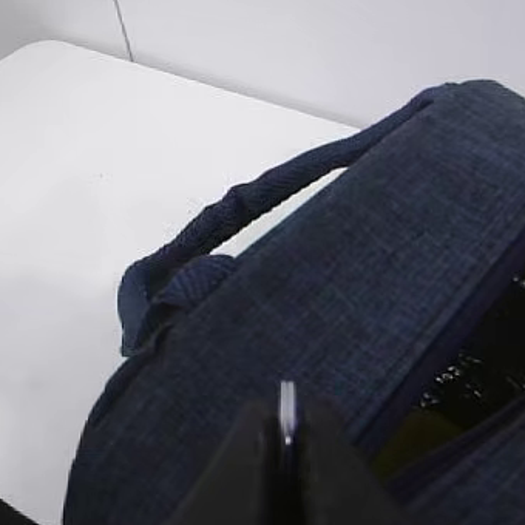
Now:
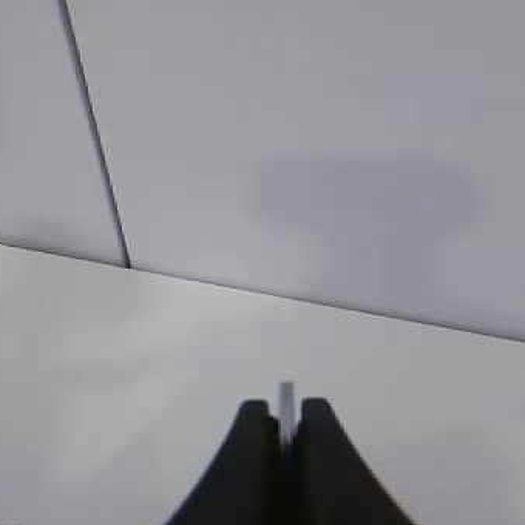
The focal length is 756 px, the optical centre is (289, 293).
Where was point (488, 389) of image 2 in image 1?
out of view
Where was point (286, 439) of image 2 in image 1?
on the gripper
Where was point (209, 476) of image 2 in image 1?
on the gripper
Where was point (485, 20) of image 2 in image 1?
out of view
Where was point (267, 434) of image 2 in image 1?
on the gripper
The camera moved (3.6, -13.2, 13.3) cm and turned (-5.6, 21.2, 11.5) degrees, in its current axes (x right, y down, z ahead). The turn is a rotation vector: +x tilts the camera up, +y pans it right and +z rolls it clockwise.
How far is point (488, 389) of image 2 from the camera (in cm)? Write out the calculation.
Same point in image 1: out of view, so can't triangulate
Depth ≈ 37.5 cm
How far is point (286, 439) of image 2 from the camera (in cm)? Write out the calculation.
Same point in image 1: it moves with the camera, so can't triangulate
Depth ≈ 10.5 cm
